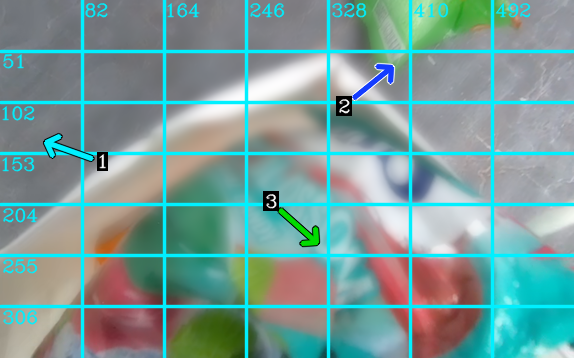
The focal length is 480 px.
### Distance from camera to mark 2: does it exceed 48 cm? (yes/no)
No

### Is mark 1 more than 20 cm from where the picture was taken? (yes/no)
Yes

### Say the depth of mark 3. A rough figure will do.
About 10 cm

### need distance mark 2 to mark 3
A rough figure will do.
About 28 cm

